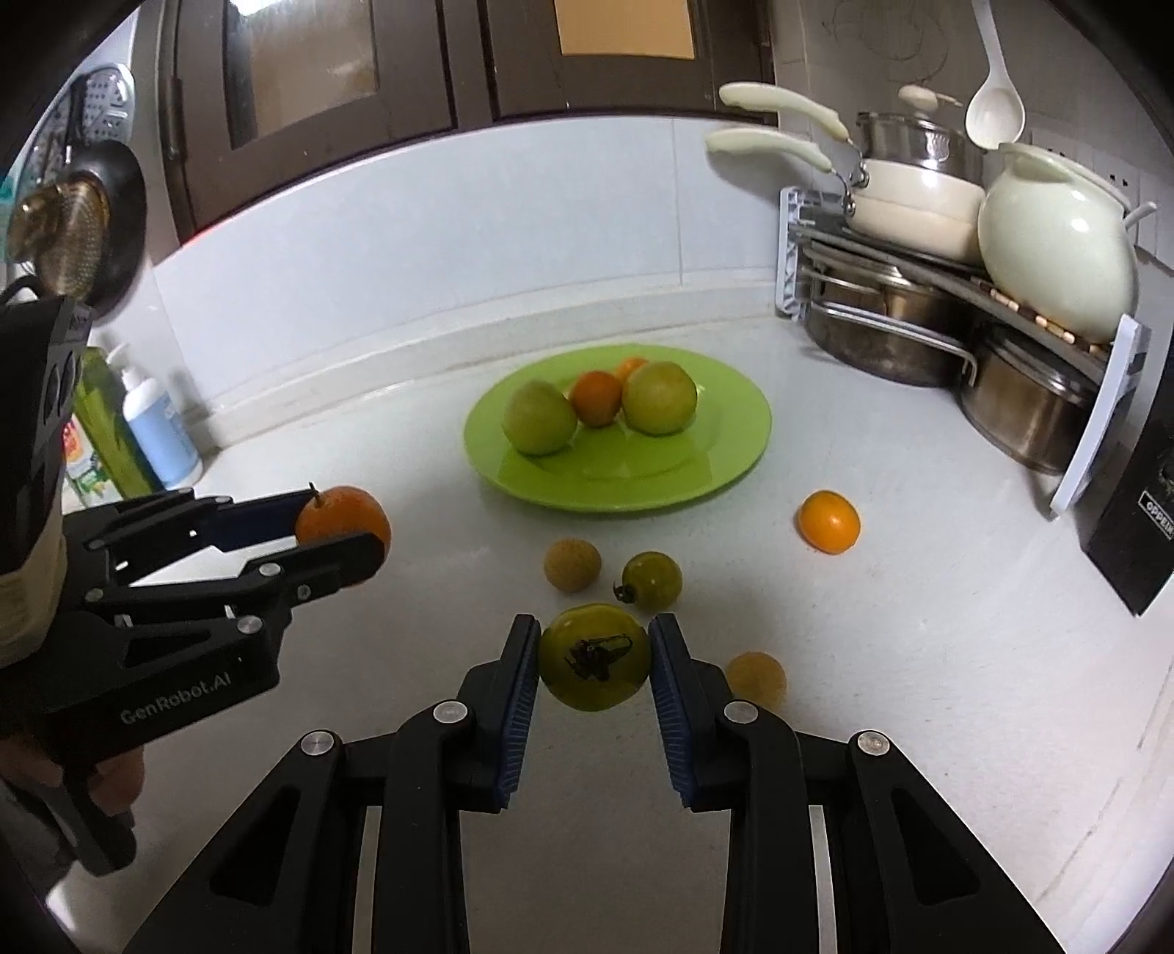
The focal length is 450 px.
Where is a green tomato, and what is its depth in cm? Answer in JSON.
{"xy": [650, 581], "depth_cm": 19.7}
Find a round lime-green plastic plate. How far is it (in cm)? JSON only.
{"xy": [613, 468], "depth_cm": 28.7}
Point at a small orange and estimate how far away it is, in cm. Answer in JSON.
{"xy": [829, 521], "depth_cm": 21.0}
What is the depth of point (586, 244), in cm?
41.2
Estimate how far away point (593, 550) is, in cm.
21.9
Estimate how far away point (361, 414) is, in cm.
40.3
